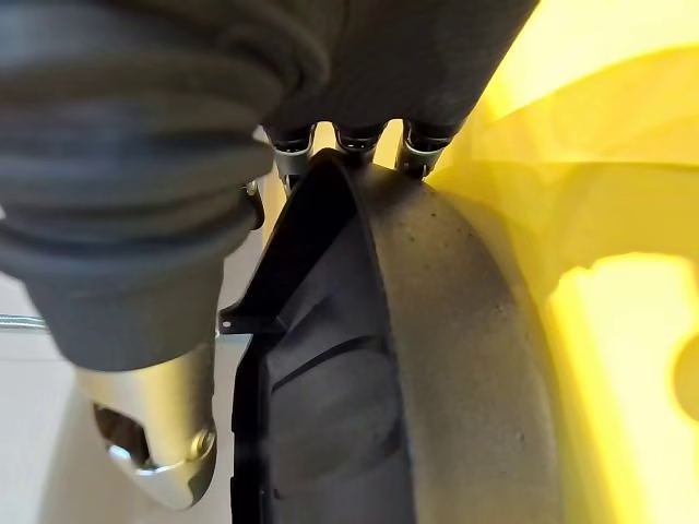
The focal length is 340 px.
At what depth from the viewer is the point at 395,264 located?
3.04 inches

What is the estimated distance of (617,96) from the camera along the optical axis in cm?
11.7

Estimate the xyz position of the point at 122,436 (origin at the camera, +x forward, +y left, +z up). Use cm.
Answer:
(8.4, 5.1, -3.8)

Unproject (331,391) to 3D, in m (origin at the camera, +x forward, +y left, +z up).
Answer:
(0.219, 0.001, -0.072)

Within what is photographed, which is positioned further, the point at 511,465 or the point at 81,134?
the point at 511,465

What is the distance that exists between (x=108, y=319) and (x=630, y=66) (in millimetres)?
168

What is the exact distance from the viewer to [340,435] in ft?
0.681

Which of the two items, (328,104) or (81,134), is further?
(328,104)

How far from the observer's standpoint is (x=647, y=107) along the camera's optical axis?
11.0 cm

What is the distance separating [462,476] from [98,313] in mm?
68

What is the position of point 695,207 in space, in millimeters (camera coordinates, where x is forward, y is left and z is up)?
(98, -105, 20)

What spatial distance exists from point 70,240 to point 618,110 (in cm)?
15.9

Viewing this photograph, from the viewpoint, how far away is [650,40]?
110mm

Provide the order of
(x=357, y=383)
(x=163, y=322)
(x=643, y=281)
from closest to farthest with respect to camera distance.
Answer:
(x=163, y=322), (x=643, y=281), (x=357, y=383)

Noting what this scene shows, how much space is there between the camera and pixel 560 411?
0.127 meters

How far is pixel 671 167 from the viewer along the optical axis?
4.07 inches

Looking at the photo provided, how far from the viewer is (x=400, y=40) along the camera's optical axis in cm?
6.2

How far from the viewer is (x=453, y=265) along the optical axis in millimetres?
90

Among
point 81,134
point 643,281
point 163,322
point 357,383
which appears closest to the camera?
point 81,134

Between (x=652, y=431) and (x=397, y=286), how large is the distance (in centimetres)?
9.8

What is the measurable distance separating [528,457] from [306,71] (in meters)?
0.085

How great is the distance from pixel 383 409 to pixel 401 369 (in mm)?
128

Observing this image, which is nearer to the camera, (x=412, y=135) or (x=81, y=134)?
(x=81, y=134)
